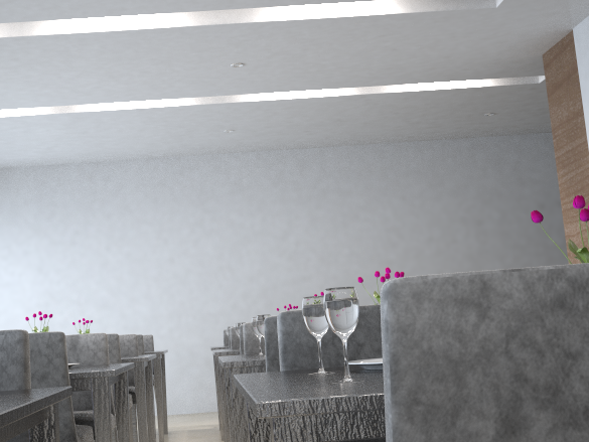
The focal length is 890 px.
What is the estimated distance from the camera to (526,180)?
9.11 metres

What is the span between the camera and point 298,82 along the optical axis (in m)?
6.50

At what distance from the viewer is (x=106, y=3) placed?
4646 millimetres

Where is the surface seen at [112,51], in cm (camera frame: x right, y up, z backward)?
(-113, 105, -543)

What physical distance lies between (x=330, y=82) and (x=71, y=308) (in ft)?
11.8

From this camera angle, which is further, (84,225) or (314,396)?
(84,225)

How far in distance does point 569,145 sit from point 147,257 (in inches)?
166

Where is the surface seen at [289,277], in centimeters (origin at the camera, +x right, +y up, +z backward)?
(-5, -55, -874)

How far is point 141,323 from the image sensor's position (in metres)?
8.53

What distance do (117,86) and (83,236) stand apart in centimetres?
277

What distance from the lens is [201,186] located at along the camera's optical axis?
28.8 ft

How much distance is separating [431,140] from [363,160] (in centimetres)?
71

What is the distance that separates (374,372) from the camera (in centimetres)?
156

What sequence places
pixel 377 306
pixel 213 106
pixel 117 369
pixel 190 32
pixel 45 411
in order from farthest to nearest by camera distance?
pixel 213 106, pixel 190 32, pixel 117 369, pixel 377 306, pixel 45 411

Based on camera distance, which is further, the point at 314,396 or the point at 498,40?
the point at 498,40

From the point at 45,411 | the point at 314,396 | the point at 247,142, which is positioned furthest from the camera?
the point at 247,142

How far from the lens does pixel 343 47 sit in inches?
228

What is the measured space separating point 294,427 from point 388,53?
5158mm

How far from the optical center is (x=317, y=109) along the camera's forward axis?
7362 mm

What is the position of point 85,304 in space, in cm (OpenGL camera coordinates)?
(-203, -81, -850)

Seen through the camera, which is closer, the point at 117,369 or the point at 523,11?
the point at 117,369

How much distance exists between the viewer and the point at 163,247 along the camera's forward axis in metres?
8.65

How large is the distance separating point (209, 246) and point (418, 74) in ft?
9.95
